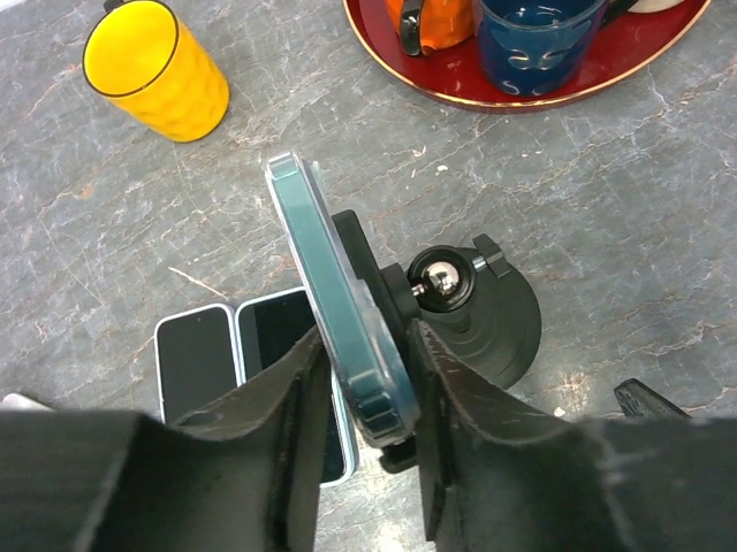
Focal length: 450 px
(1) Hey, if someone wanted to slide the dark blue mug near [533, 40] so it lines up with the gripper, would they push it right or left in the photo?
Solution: left
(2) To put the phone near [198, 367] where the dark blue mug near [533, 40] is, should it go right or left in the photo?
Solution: right
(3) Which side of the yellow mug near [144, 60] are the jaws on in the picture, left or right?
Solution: right
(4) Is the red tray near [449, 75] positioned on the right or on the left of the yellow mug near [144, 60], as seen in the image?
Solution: right
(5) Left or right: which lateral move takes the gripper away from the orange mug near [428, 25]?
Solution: left
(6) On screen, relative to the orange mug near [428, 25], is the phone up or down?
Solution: down
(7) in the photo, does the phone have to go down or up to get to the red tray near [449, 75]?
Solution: up
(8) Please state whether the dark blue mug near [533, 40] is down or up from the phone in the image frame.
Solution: up
